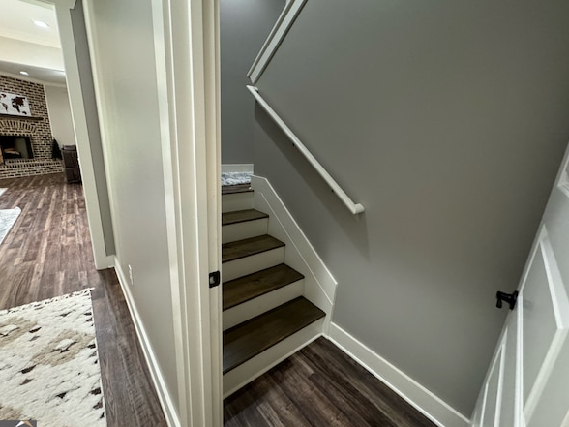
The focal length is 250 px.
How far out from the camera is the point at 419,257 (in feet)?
4.13

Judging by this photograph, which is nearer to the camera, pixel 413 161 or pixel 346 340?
pixel 413 161

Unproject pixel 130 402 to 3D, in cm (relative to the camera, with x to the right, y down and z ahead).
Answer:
(-77, 94, 124)

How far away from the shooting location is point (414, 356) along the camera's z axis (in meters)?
1.34

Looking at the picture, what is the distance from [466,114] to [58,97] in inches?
378

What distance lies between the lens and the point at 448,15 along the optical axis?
1033mm

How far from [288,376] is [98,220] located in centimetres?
212

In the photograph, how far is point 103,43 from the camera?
56.3 inches

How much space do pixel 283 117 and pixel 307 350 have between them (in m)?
1.58

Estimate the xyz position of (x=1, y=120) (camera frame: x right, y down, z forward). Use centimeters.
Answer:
(-694, -228, 594)

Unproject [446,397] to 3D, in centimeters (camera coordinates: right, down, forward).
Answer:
(78, 89, 126)

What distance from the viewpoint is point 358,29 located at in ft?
4.31

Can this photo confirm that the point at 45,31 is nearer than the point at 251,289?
No

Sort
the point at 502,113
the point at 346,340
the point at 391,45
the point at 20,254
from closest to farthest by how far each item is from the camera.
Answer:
the point at 502,113, the point at 391,45, the point at 346,340, the point at 20,254

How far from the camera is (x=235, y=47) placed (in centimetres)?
270

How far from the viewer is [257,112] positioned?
6.77ft

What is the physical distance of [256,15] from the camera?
108 inches

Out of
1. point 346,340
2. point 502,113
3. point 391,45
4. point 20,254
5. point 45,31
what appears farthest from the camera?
point 45,31

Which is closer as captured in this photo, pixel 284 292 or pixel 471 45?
pixel 471 45

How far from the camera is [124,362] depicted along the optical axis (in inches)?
57.1

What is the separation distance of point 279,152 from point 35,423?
1957mm

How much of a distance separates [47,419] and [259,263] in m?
1.30

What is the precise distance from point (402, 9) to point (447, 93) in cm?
45
